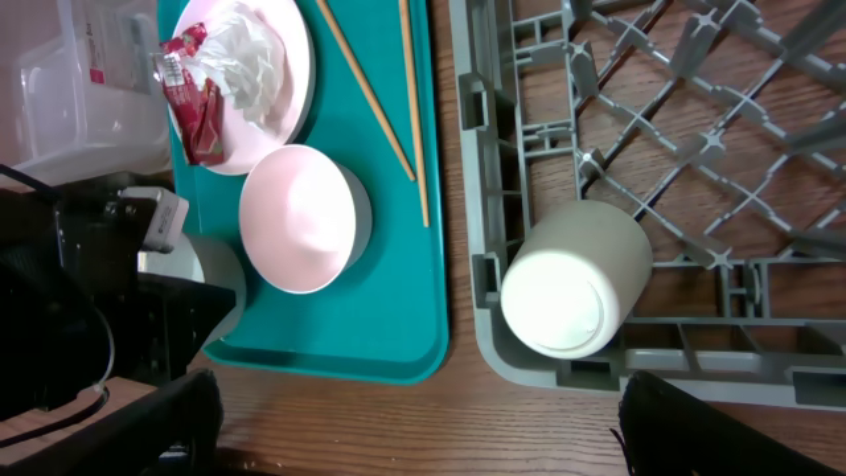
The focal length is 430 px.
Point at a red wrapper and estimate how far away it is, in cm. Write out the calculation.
Location: (198, 105)
Edges: (178, 37), (207, 164)
Size in the image = √((207 - 178)² + (164 - 37)²) = 130 px
True size ≈ 12.9 cm
Distance = focal length × true size / size in the image = 430 × 12.9 / 130 = 42.7 cm
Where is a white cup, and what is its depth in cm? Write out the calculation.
Location: (579, 270)
Edges: (521, 248), (629, 309)
Size in the image = √((629 - 521)² + (309 - 248)²) = 124 px
True size ≈ 5.7 cm
Distance = focal length × true size / size in the image = 430 × 5.7 / 124 = 19.8 cm
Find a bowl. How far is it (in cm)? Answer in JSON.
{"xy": [307, 213], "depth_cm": 38.8}
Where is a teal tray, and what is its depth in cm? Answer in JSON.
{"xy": [362, 331], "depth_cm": 38.3}
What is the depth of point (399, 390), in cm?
37.5
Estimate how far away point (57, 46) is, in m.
0.537
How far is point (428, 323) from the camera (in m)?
0.354
